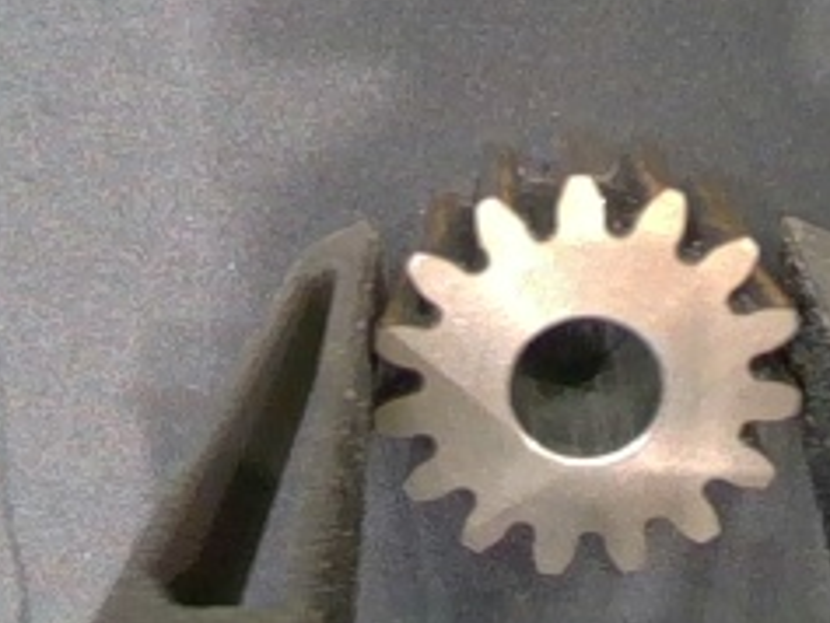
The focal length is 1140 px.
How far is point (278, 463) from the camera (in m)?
0.092
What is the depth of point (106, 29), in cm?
12.4
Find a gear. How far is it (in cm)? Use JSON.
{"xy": [583, 407], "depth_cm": 12.0}
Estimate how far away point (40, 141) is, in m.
0.129
